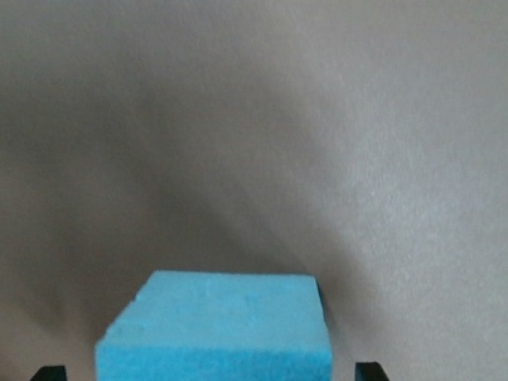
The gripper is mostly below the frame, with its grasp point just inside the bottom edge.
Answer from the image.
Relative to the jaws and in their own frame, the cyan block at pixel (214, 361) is 0.3 centimeters right, 2.6 centimeters up and 4.8 centimeters back.
